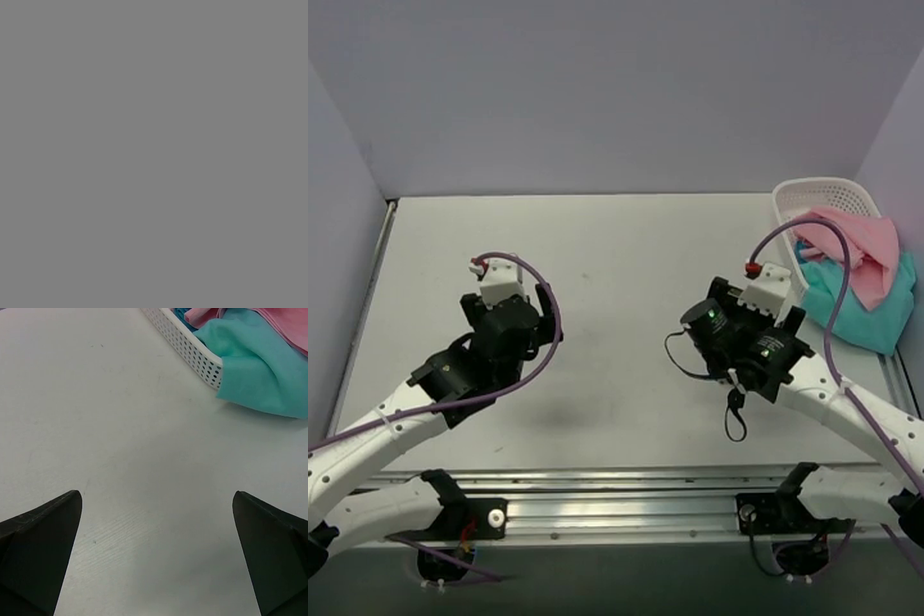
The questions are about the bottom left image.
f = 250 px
To line the gripper up with the pink shirt at pixel x=299, y=324, it needs to move 18.9 centimetres right.
Relative to the end effector, the teal shirt at pixel x=274, y=369 falls on the right.
The image puts the pink shirt at pixel x=299, y=324 at a depth of 32.5 centimetres.
